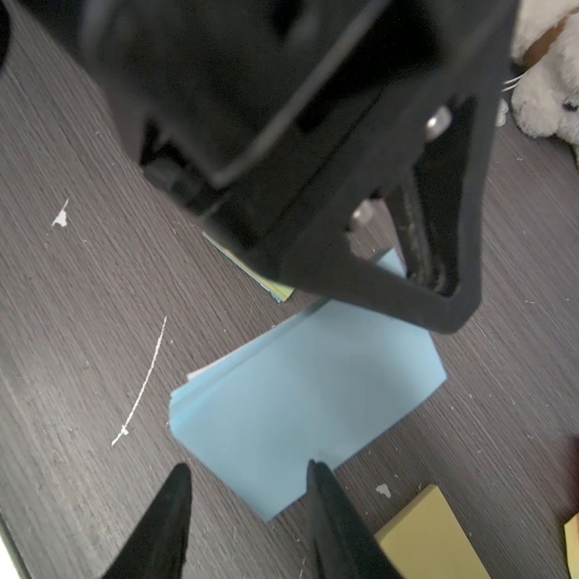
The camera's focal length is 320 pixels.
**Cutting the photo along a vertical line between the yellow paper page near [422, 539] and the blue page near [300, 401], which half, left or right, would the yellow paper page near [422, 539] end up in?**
Right.

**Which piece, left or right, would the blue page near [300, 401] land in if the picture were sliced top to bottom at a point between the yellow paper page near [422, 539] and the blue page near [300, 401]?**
Left.

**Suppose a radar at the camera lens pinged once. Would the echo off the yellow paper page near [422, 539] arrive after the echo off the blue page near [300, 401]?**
Yes.

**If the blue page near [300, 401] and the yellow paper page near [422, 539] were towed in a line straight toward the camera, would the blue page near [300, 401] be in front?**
Yes.

